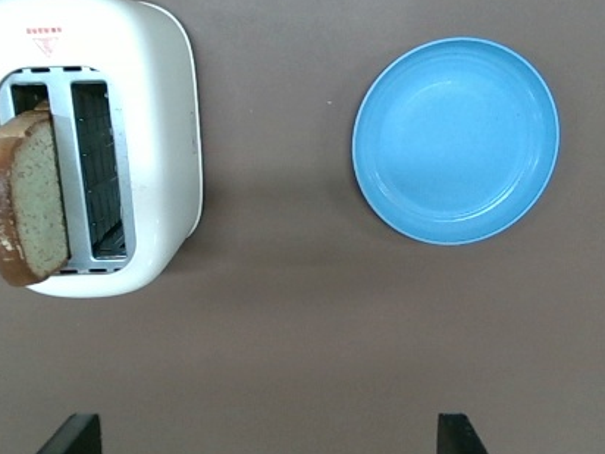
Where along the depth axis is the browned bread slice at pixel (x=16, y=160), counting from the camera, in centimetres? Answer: In this image, the depth of the browned bread slice at pixel (x=16, y=160) is roughly 34.6 cm.
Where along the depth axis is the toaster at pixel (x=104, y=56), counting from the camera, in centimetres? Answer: In this image, the depth of the toaster at pixel (x=104, y=56) is roughly 38.5 cm.
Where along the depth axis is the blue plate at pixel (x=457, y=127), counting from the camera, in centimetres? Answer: In this image, the depth of the blue plate at pixel (x=457, y=127) is roughly 55.6 cm.
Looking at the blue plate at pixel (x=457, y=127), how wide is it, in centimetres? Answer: For the blue plate at pixel (x=457, y=127), the width is 19.7 cm.
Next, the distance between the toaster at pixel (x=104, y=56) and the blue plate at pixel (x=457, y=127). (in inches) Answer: Straight-line distance, the toaster at pixel (x=104, y=56) to the blue plate at pixel (x=457, y=127): 13.1 in.
